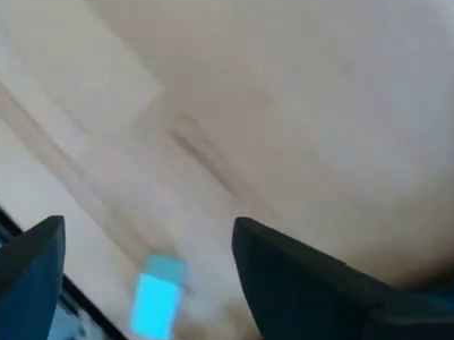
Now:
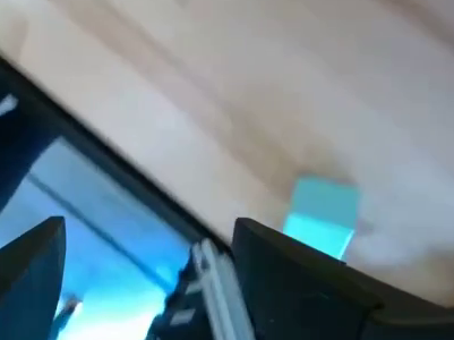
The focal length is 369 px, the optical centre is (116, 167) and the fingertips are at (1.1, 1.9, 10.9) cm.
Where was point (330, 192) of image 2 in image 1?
[169, 266]
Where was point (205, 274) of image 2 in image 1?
[81, 339]
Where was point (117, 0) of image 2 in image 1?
[45, 124]
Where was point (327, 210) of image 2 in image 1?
[167, 275]
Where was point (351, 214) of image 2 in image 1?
[182, 282]
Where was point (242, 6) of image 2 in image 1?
[124, 142]
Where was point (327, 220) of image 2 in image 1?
[166, 281]
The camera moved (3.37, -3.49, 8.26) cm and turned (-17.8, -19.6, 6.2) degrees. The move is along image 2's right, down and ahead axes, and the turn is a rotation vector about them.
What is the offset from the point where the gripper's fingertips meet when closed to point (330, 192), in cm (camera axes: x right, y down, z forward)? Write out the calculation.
Same point in image 1: (169, 266)
Lens distortion: small
Corrected for the turn = (169, 266) rotated by (17.8, 19.6, -6.2) degrees = (312, 139)
Shift in y = 139 - 192 = -53 px
Pixels from centre = 139 - 167 = -28 px
Depth = (focal length × move down - pixels from centre × move ahead) / shift = (369 × (-3.49) - (-28) × 8.26) / (-53) = (-1287.81 - (-231.28)) / (-53) = -1056.53 / (-53) = 19.9 cm
Right of the camera = (x - centre x) × depth / focal length = (330 - 116) × 19.9 / 369 = 11.5 cm
Down from the camera = (y - centre y) × depth / focal length = (192 - 167) × 19.9 / 369 = 1.3 cm
From the fingertips = (right, down, depth) - fingertips = (11.5, 1.3, 19.9) - (1.1, 1.9, 10.9) = (10.4, -0.6, 9.0) cm
Is that point where the fingertips would close? no
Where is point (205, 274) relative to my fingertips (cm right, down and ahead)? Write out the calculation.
Same point in image 1: (81, 339)
Lens distortion: small
Corrected for the turn = (81, 339) rotated by (17.8, 19.6, -6.2) degrees = (219, 212)
Shift in y = 212 - 274 = -62 px
Pixels from centre = 212 - 167 = 45 px
Depth = (focal length × move down - pixels from centre × move ahead) / shift = (369 × (-3.49) - 45 × 8.26) / (-62) = (-1287.81 - 371.7) / (-62) = -1659.51 / (-62) = 26.8 cm
Right of the camera = (x - centre x) × depth / focal length = (205 - 116) × 26.8 / 369 = 6.5 cm
Down from the camera = (y - centre y) × depth / focal length = (274 - 167) × 26.8 / 369 = 7.8 cm
From the fingertips = (right, down, depth) - fingertips = (6.5, 7.8, 26.8) - (1.1, 1.9, 10.9) = (5.4, 5.9, 15.9) cm
Is that point where the fingertips would close? no
